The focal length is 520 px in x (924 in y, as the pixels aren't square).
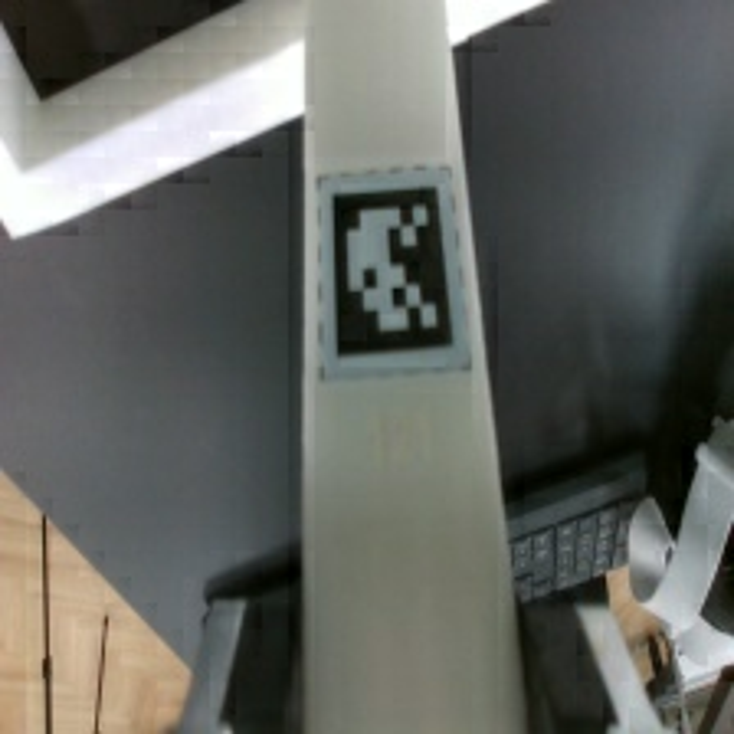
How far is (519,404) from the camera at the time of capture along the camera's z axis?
1.369 ft

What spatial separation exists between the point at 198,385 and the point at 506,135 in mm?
225

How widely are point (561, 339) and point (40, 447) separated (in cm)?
38.3

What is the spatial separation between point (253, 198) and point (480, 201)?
134mm

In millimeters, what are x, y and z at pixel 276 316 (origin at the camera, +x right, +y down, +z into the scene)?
(-63, -17, 340)

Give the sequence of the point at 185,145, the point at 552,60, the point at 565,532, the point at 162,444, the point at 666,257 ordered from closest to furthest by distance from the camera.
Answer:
the point at 185,145
the point at 552,60
the point at 666,257
the point at 162,444
the point at 565,532

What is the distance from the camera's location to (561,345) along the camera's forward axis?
0.39 metres

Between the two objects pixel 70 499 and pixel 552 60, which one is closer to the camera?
pixel 552 60

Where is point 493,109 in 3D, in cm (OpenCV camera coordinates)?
(6.6, -7.7, 28.3)

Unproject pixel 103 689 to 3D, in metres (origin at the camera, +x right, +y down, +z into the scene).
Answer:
(-1.190, 0.818, 2.298)

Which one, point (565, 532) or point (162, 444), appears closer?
point (162, 444)

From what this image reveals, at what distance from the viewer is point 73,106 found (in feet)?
0.79

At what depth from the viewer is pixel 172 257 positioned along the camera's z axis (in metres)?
0.31

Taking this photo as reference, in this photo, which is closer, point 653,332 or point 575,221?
point 575,221

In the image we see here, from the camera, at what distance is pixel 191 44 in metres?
0.24

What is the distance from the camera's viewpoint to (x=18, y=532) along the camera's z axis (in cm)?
175.5

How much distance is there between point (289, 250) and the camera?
1.031 ft

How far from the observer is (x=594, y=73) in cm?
27.9

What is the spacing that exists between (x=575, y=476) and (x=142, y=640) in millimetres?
2078

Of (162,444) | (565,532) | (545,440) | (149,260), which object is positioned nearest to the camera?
(149,260)

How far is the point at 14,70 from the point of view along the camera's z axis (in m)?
0.24

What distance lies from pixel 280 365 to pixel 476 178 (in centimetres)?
15.2

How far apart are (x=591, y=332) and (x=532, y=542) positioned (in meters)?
0.15
